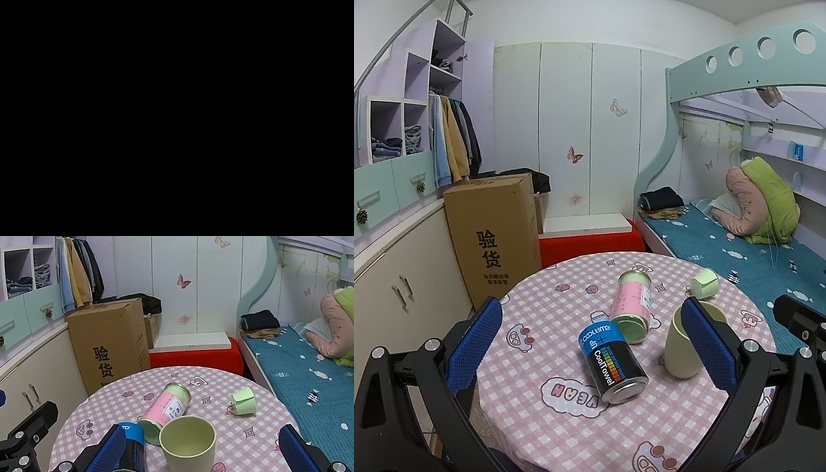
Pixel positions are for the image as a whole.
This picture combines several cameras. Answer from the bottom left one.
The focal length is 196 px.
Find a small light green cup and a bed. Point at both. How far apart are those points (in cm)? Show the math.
Small light green cup: at (244, 401), depth ≈ 41.5 cm
Bed: at (345, 395), depth ≈ 90.4 cm
Offset across the image ≈ 74.0 cm
Depth offset = 90.4 - 41.5 = 48.9 cm
Total distance = √(offset across the image² + depth offset²) = √(74.0² + 48.9²) = 88.7 cm
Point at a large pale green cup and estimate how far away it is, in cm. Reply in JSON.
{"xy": [188, 449], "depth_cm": 31.9}
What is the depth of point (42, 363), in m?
0.813
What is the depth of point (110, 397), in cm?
51.4
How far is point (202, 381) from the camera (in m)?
0.575
